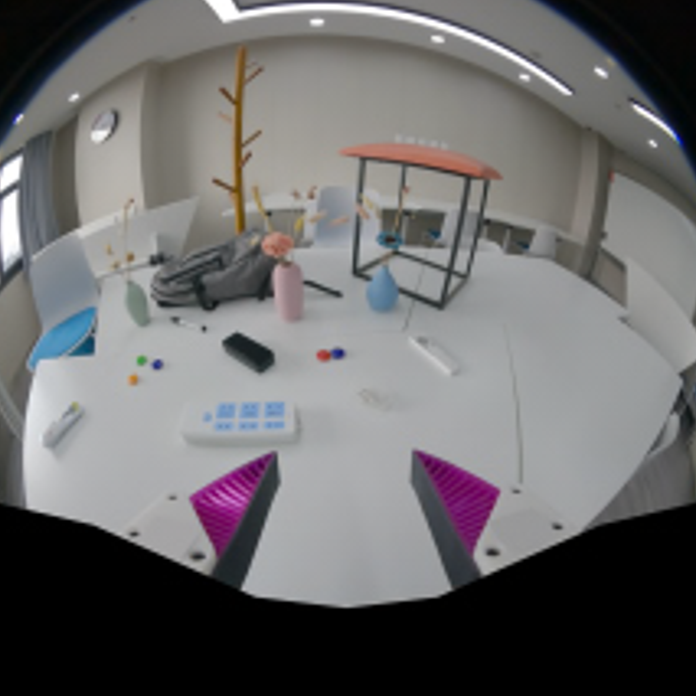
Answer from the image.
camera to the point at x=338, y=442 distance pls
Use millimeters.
The point at x=338, y=442 is at a depth of 475 millimeters.
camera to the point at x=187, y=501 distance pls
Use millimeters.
The point at x=187, y=501 is at a depth of 88 millimeters.
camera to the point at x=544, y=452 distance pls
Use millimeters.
The point at x=544, y=452 is at a depth of 447 millimeters.
